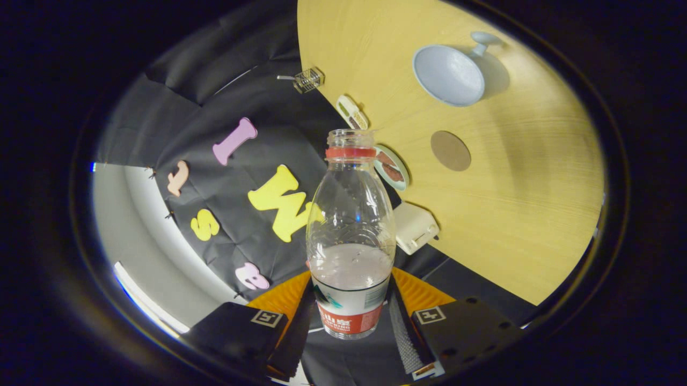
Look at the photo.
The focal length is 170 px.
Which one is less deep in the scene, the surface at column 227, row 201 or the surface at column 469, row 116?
the surface at column 469, row 116

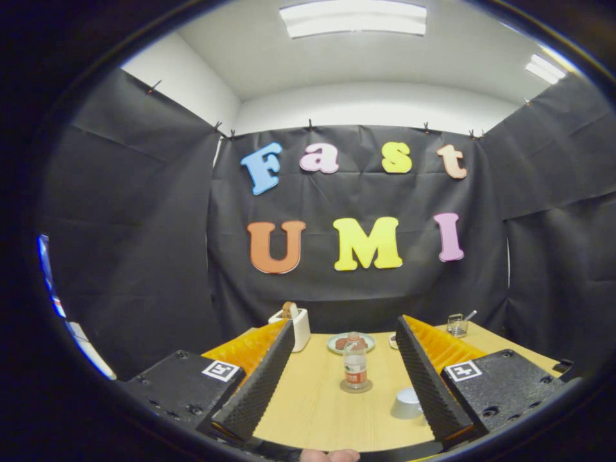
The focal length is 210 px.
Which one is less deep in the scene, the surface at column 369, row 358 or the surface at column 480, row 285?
the surface at column 369, row 358

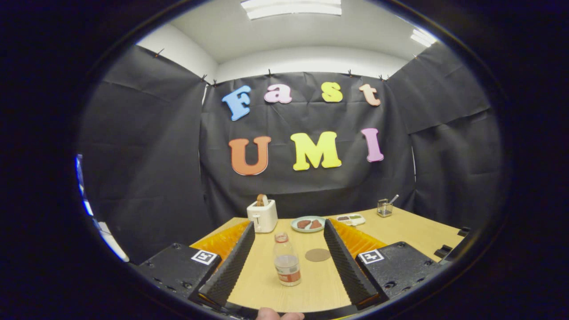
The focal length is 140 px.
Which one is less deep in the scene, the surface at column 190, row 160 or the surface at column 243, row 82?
the surface at column 190, row 160

